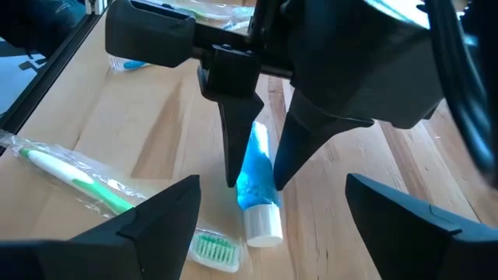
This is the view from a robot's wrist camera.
The off-center distance of the toothbrush @ x=59, y=168 from the gripper centerline is 0.151 m to the left.
The forward offset of the toothbrush @ x=59, y=168 from the gripper's fingertips along the approach axis is 0.065 m.
